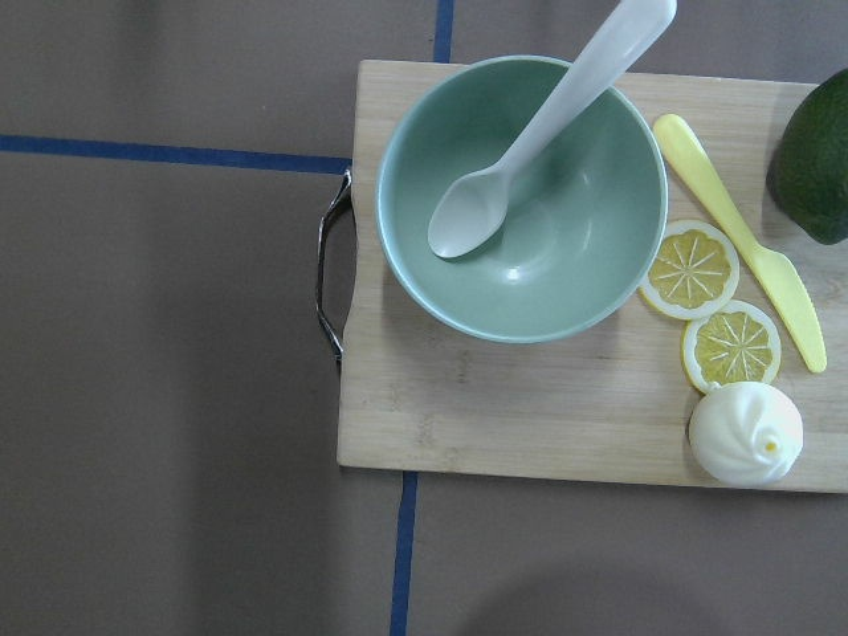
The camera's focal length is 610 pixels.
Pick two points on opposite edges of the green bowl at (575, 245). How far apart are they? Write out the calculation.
Physical size ≈ 13.4 cm
Edge pixels: (395, 132), (645, 269)
Size in pixels = √((645 − 395)² + (269 − 132)²) = 285 px
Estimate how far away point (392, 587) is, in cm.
36.9
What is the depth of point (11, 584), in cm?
36.9
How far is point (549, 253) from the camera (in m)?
0.338
